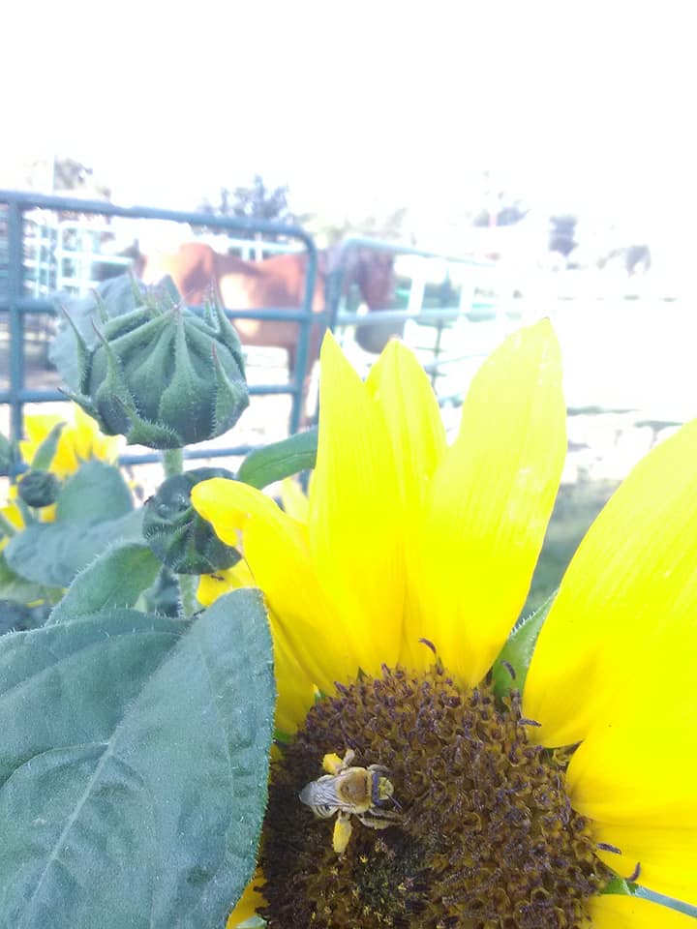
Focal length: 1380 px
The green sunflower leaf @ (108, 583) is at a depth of 9.3 inches.
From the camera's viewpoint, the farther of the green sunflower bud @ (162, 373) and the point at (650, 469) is the green sunflower bud @ (162, 373).
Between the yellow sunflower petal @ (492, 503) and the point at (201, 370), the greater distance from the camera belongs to the point at (201, 370).
